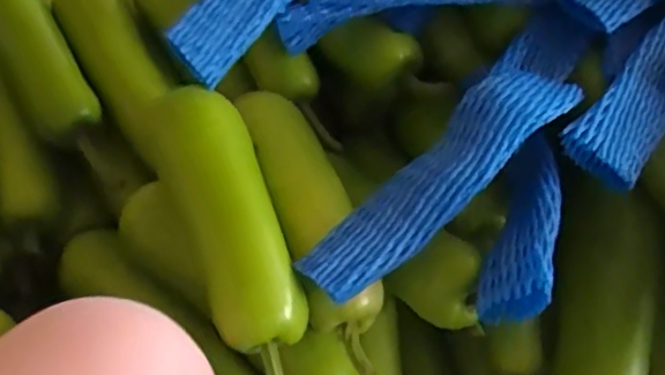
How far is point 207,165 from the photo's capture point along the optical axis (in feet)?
1.544

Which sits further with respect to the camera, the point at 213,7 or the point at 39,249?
the point at 39,249

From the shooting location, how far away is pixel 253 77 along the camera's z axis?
57.6 centimetres

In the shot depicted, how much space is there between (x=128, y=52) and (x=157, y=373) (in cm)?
38.8

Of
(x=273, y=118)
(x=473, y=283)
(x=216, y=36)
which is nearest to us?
(x=473, y=283)

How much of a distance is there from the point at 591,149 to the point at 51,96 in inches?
16.33

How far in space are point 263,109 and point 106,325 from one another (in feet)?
0.782

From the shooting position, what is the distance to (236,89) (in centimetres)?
57.2

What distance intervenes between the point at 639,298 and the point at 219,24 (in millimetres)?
364

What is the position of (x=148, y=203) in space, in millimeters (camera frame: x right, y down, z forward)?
(-139, 12, 521)

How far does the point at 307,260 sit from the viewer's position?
432 mm

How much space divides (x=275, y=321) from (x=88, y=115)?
0.870 feet

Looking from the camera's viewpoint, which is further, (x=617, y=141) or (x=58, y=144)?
(x=58, y=144)

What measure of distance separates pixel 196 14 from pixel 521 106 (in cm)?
23.6

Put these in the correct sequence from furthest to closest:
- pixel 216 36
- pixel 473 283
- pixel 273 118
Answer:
1. pixel 273 118
2. pixel 216 36
3. pixel 473 283

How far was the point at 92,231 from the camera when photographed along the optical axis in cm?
58.1

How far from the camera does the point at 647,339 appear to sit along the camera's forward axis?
50.1cm

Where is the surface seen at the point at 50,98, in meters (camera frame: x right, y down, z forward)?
(-0.230, -0.072, 0.563)

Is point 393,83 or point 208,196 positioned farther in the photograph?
point 393,83

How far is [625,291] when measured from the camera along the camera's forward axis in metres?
0.514

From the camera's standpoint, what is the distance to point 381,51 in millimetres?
581

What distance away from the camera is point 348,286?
1.382 ft

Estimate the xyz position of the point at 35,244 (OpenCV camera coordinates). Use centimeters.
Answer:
(-25.0, 4.8, 57.9)
